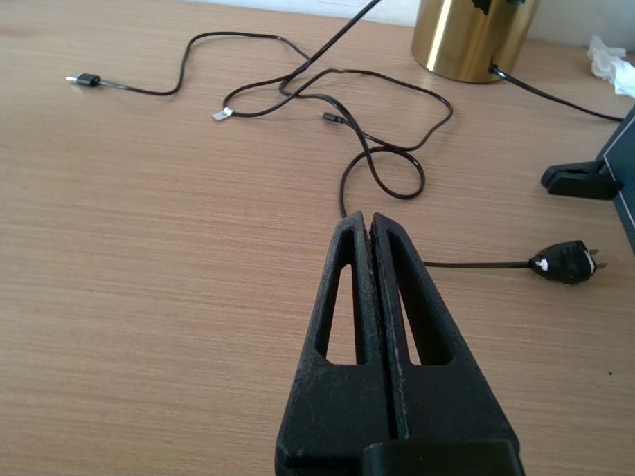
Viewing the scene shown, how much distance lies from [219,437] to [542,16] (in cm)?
56.7

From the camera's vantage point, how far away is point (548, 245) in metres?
0.346

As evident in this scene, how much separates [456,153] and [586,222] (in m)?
0.123

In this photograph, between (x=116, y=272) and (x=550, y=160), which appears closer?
(x=116, y=272)

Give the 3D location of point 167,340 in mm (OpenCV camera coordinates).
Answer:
(-93, 64, 278)

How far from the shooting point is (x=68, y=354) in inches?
10.62

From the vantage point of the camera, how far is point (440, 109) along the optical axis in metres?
0.444

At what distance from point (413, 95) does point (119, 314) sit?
0.341 metres

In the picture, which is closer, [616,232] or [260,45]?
[616,232]

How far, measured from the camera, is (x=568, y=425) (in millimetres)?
259

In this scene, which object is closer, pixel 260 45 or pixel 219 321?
pixel 219 321

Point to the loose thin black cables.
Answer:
(370, 151)

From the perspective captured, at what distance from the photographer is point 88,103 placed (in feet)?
1.368

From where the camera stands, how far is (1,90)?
1.385ft

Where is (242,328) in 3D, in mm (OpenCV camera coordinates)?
(-48, 58, 286)

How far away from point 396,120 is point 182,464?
1.109 ft

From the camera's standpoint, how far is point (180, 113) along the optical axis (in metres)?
0.417

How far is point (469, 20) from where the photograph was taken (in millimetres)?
429
